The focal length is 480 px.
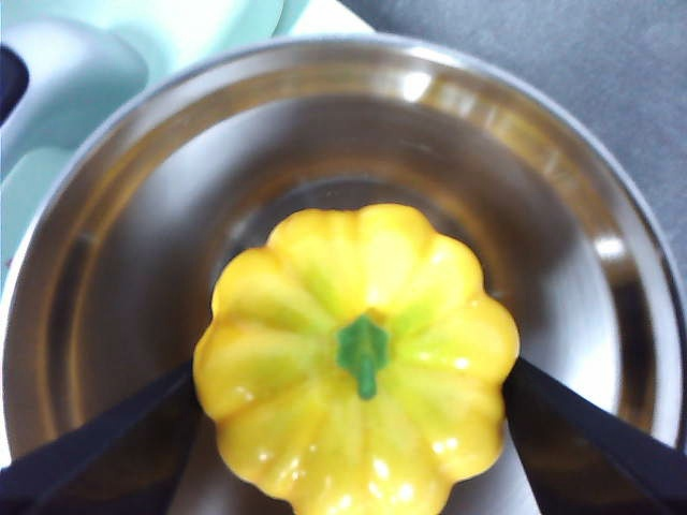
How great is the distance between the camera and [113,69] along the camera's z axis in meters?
0.175

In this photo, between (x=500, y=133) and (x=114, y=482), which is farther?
(x=500, y=133)

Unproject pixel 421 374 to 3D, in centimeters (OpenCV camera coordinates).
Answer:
(1.4, 2.4, 9.6)

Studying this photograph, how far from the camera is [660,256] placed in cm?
12.0

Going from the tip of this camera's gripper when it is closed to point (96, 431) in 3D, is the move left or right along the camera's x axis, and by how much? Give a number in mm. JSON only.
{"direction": "left", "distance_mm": 46}

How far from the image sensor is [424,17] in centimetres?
23.6

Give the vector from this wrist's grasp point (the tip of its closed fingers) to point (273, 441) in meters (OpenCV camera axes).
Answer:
(-0.016, 0.007, -0.028)

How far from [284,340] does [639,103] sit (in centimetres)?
22.5

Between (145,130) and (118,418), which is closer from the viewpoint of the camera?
(118,418)

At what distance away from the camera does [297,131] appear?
13.9 centimetres

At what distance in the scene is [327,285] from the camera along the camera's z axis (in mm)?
101

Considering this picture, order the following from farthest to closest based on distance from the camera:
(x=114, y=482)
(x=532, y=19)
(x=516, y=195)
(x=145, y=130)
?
1. (x=532, y=19)
2. (x=516, y=195)
3. (x=145, y=130)
4. (x=114, y=482)

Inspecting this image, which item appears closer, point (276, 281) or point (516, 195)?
point (276, 281)

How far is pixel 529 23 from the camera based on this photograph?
9.22 inches

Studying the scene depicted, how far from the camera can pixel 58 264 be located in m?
0.116

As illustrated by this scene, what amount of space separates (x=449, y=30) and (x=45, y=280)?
0.206m

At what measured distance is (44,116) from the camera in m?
0.158

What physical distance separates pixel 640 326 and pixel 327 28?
0.174m

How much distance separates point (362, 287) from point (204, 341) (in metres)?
0.035

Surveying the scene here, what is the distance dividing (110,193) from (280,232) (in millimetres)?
47

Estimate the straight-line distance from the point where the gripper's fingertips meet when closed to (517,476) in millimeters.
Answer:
72

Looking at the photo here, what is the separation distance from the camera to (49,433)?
11.8cm

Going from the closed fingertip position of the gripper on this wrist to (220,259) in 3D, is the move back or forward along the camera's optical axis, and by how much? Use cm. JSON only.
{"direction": "forward", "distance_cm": 3.3}

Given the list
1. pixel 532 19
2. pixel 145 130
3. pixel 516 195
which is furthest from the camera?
pixel 532 19

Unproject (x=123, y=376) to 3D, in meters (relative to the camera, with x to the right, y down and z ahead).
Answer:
(-0.065, 0.034, 0.138)

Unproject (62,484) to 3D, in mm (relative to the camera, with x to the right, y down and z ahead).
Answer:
(-42, 34, 71)

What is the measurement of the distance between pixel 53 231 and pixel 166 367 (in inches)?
2.24
